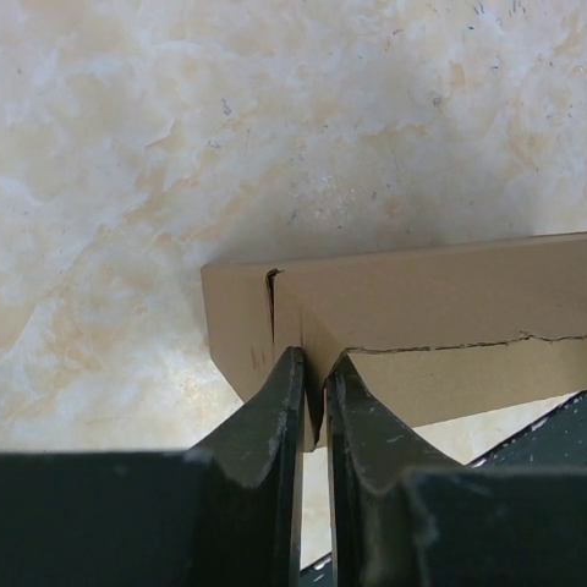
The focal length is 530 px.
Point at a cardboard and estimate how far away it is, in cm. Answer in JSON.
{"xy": [497, 324], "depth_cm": 15.6}
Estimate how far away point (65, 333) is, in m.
0.316
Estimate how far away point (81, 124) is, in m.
0.312
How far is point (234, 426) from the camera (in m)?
0.093
